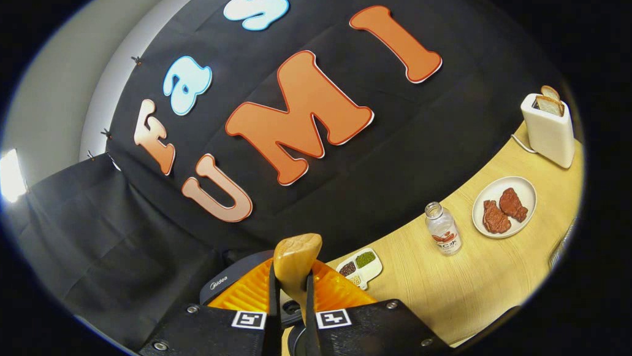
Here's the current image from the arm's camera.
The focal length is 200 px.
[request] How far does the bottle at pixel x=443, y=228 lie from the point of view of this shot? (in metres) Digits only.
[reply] 0.338
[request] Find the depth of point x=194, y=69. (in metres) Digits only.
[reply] 0.475
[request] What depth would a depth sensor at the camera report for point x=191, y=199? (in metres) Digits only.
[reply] 0.762
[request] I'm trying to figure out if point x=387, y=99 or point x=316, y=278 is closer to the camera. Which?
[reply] point x=316, y=278
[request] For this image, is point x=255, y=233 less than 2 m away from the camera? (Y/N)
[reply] Y.
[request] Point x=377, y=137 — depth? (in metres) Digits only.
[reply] 0.532
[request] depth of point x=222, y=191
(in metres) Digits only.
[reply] 0.672
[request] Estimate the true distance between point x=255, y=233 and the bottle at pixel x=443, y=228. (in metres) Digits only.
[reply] 0.688
